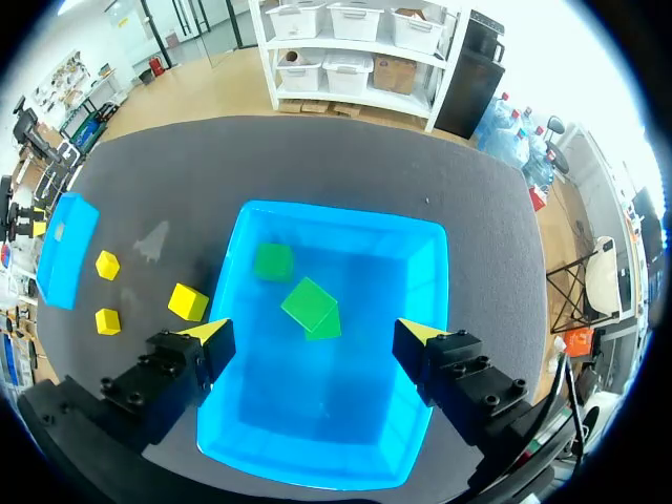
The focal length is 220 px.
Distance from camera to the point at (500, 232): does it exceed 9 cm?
Yes.
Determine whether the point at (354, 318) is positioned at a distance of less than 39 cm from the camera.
Yes.
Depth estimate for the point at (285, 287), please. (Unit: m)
0.215 m, roughly.
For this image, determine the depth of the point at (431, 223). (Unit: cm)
16.0 cm or so.
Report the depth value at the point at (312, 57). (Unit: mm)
It's about 992 mm away.
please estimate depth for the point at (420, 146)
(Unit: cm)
About 28.1 cm from the camera.
